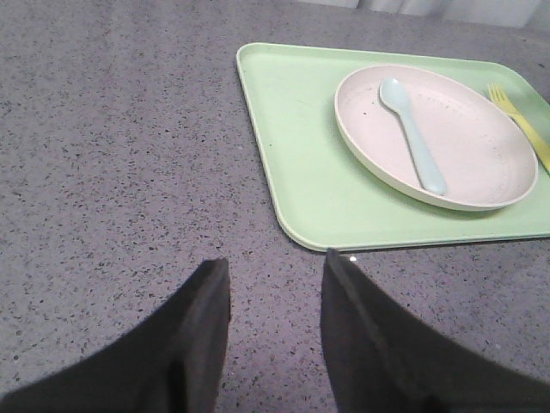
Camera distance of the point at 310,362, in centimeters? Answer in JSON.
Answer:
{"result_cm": 25.7}
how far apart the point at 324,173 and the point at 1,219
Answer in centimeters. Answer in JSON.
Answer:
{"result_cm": 24.0}
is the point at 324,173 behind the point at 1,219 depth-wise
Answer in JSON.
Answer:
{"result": true}
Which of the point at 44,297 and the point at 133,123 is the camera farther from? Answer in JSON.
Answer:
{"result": "point at 133,123"}
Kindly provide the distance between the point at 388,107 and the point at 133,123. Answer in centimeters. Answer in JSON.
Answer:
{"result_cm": 25.4}
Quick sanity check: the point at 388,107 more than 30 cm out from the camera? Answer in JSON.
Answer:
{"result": true}
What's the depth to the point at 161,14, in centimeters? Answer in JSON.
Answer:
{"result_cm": 48.5}
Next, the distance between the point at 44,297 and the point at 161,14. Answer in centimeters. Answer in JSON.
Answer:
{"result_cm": 35.3}
